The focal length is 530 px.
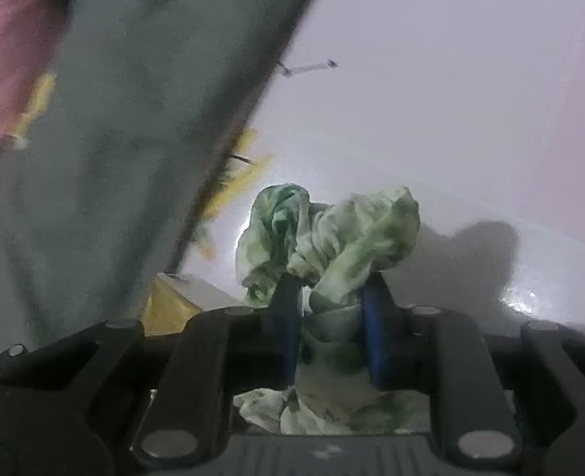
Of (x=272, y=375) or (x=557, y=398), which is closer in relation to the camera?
(x=557, y=398)

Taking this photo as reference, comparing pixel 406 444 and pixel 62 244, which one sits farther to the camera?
pixel 62 244

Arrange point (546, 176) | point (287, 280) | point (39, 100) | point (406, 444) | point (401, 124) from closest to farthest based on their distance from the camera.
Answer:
point (406, 444) < point (287, 280) < point (546, 176) < point (401, 124) < point (39, 100)

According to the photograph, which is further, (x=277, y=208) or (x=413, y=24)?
(x=413, y=24)

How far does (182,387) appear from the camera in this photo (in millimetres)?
75

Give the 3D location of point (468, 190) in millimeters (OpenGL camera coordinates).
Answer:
(71, 18, -209)

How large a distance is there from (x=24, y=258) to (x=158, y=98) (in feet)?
0.410

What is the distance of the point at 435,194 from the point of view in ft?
0.713

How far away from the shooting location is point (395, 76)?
0.779 feet

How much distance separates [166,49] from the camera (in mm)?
269

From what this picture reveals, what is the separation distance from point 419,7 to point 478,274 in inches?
5.13

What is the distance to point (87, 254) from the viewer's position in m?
0.283

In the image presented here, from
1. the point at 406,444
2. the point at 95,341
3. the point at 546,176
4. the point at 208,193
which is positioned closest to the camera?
the point at 406,444

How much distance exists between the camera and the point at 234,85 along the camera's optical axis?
267mm

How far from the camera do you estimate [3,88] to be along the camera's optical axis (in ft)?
1.160

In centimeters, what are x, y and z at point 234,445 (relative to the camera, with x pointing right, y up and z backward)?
(-0.7, -2.6, -6.3)

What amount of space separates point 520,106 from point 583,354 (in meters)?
0.151

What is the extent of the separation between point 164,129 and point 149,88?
0.081 ft

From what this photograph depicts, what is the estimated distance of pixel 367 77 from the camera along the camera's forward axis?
0.245 meters

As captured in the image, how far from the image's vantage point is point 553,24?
0.649 ft

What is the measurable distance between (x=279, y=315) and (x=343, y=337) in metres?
0.018

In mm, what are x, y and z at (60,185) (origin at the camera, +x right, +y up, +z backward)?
(-132, 26, -287)

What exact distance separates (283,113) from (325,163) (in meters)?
0.038
